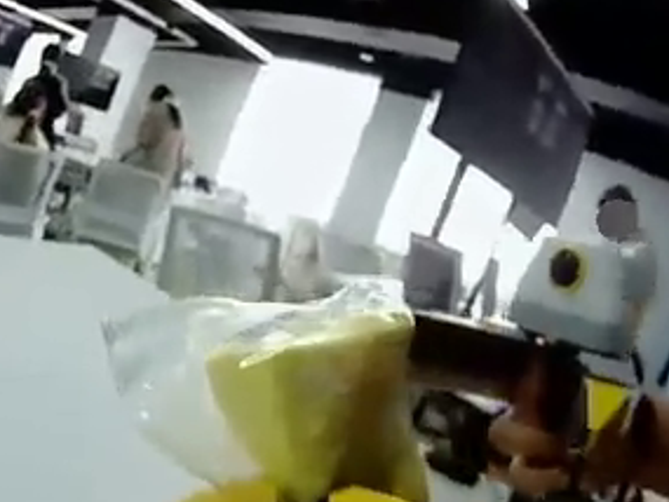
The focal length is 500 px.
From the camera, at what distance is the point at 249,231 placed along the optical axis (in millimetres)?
1644

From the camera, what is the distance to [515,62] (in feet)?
2.843

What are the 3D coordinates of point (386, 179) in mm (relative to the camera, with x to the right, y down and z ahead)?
(474, -649, 4504)

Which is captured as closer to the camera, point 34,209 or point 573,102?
point 573,102

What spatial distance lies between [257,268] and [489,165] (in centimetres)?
95.2

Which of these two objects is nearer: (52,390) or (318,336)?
(318,336)

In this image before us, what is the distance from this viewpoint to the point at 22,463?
14.76 inches

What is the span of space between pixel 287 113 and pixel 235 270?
3599 mm

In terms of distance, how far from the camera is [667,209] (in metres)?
3.325

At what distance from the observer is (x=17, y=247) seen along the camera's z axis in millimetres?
921

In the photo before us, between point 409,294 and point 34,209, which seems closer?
point 409,294

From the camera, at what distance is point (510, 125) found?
0.923 m

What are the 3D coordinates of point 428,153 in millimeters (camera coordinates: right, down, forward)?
(854, -873, 4390)

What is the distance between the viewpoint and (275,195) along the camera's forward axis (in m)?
4.871

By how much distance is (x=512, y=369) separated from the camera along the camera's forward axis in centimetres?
29.7

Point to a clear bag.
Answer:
[292, 399]

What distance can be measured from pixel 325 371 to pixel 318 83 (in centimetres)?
502.5

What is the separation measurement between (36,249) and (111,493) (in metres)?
0.748
